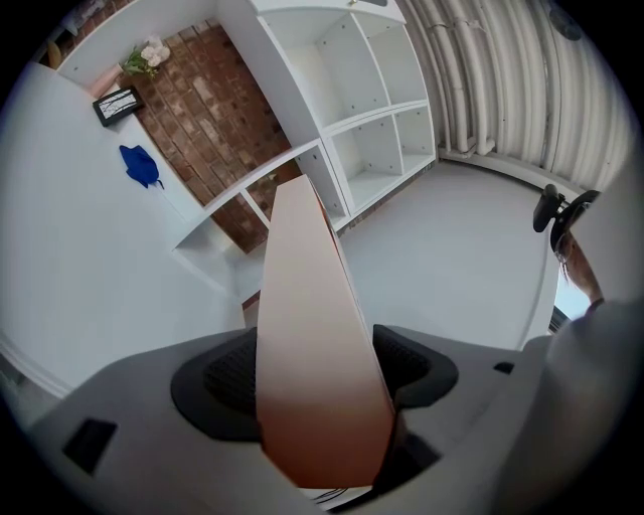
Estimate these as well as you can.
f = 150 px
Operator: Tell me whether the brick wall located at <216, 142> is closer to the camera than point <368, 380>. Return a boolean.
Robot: False
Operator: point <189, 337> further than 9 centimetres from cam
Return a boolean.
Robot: True
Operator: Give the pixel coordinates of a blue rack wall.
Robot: The camera can't see the blue rack wall from here.
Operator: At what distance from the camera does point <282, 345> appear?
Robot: 7.1 centimetres
